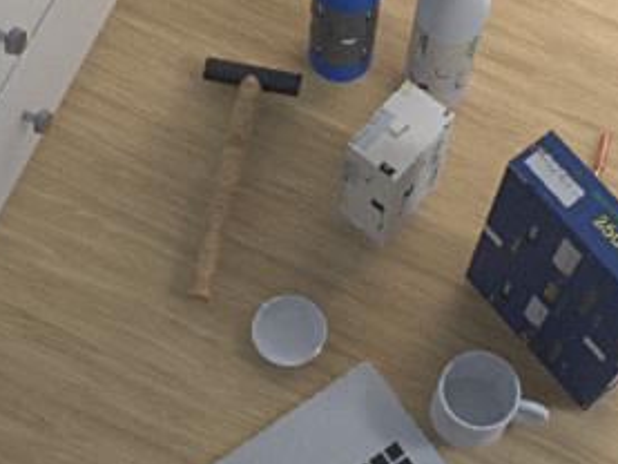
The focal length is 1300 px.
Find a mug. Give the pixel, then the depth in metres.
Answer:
(478, 400), 1.370 metres

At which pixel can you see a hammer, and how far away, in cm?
[233,157], 144.8 cm

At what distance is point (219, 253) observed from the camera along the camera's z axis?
55.57 inches

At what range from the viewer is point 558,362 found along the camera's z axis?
4.419 feet

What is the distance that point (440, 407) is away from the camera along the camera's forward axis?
130.1 centimetres

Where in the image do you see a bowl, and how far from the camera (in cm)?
(288, 331), 139.4 cm

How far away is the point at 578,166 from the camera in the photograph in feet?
3.801

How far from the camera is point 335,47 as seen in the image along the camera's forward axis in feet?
4.747

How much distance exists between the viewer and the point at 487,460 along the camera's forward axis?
1349 millimetres

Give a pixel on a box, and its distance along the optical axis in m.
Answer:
[574,271], 1.180 m

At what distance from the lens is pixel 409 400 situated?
1.372m
